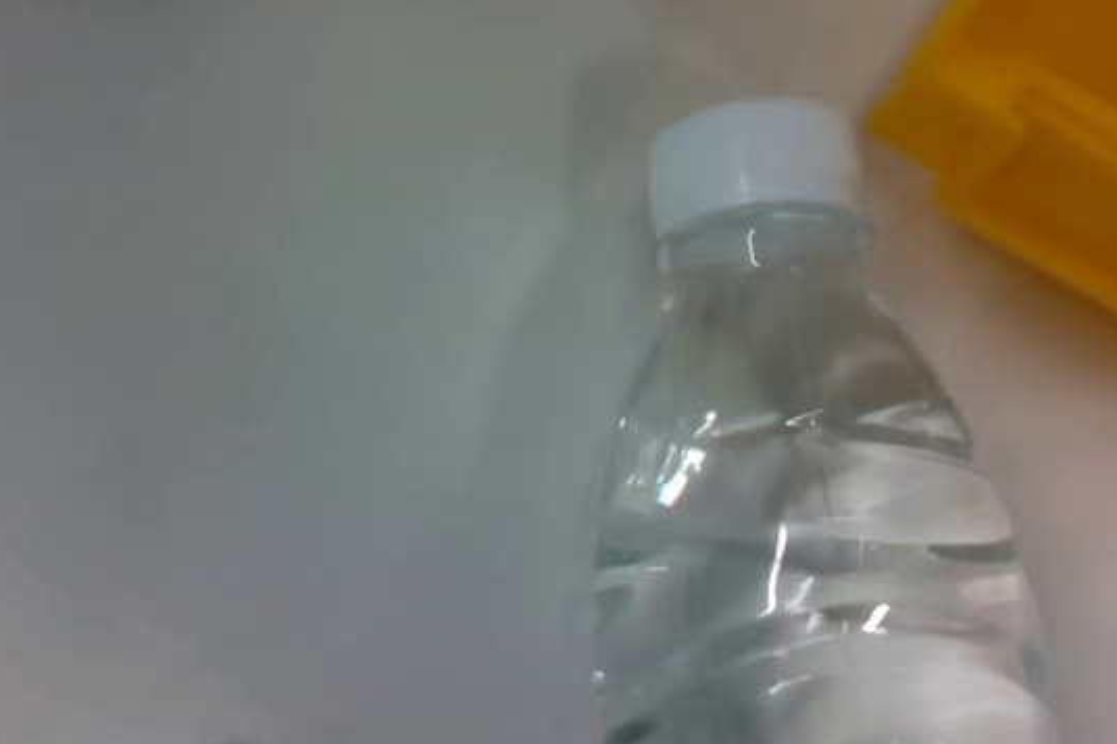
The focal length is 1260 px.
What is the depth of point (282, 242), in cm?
21.3
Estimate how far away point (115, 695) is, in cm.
19.7
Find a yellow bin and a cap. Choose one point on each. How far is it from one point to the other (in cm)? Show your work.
Yellow bin: pixel (1024, 96), depth ≈ 16.6 cm
Cap: pixel (797, 169), depth ≈ 19.1 cm
Offset in the image plane ≈ 2.5 cm
Depth offset = 19.1 - 16.6 = 2.5 cm
Total distance = sqrt(offset in the image plane^2 + depth offset^2) = sqrt(2.5^2 + 2.5^2) = 3.5 cm
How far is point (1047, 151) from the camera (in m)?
0.171
